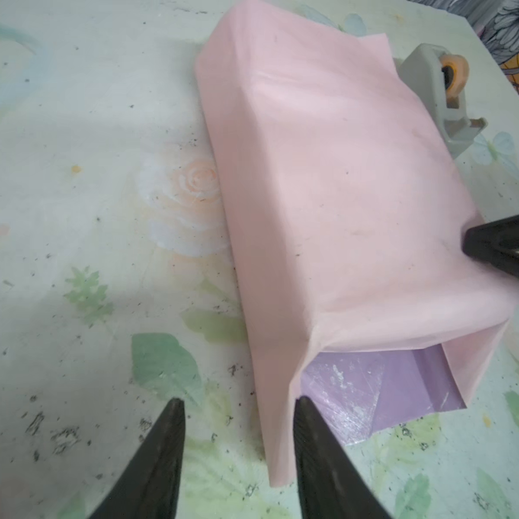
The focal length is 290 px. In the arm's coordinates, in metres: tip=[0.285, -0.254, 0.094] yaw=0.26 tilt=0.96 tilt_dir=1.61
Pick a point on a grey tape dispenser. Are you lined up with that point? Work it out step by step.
Grey tape dispenser: pixel (429, 85)
Spot straight below the gripper: (194, 413)
Error right in the image ≈ 0.232 m
Error up in the image ≈ 0.294 m
Image right, in the arm's axes = (cos(yaw), sin(yaw)) = (cos(0.26), sin(0.26)) = (0.966, 0.257)
Image up, in the arm's axes = (-sin(yaw), cos(yaw)) = (-0.257, 0.966)
Move = error right · image right + error up · image up = 0.232 · (0.966, 0.257) + 0.294 · (-0.257, 0.966) = (0.149, 0.344) m
New position = tip + move = (0.285, -0.254) + (0.149, 0.344) = (0.434, 0.090) m
Length of the move = √(0.149² + 0.344²) = 0.375 m
Lined up (within 0.02 m)? 0.375 ≥ 0.02, so no
